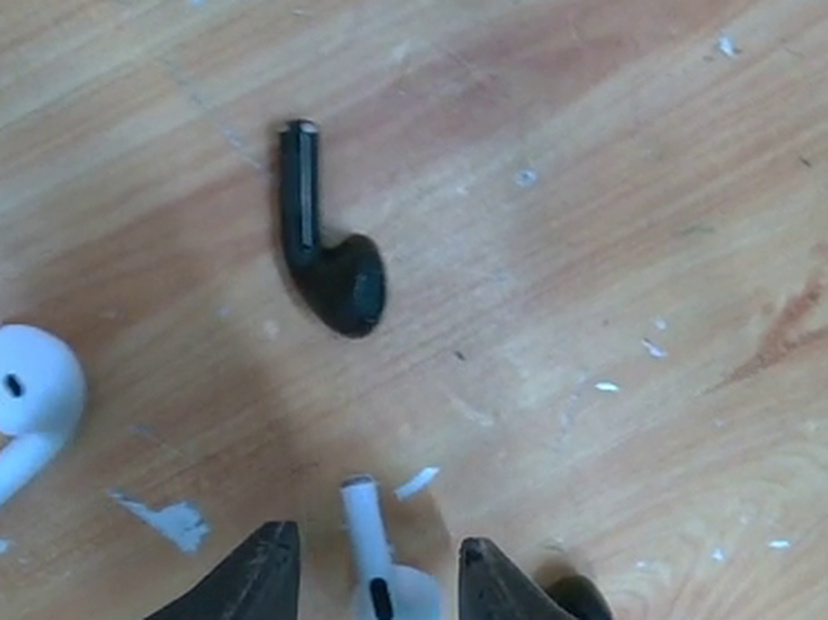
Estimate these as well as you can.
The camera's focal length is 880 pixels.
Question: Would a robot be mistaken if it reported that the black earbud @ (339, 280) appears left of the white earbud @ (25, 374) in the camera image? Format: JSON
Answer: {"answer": "yes"}

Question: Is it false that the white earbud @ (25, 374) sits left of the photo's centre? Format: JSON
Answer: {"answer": "no"}

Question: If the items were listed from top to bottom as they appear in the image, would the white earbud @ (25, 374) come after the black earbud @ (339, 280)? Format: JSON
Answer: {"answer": "yes"}

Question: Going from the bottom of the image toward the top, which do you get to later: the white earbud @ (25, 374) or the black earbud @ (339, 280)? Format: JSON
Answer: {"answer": "the black earbud"}

